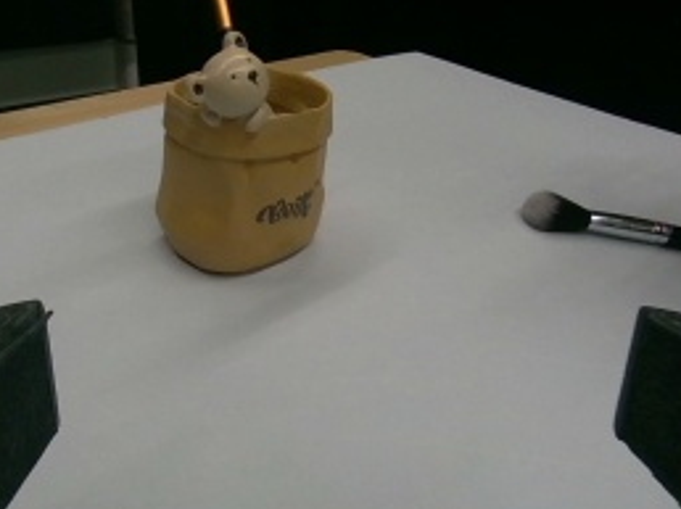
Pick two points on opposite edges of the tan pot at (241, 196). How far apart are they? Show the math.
Actual size ≈ 7.3 cm
Edge pixels: (165, 164), (320, 177)
Size in pixels = √((320 - 165)² + (177 - 164)²) = 156 px
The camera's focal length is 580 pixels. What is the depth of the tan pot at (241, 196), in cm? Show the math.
Distance = focal length · actual size / size in pixels = 580 · 7.3 / 156 = 27.1 cm
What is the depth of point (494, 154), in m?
0.433
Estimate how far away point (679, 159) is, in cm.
45.3
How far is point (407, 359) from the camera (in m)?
0.243
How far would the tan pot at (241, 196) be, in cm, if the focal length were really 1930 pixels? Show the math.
Distance = focal length · actual size / size in pixels = 1930 · 7.3 / 156 = 90.3 cm
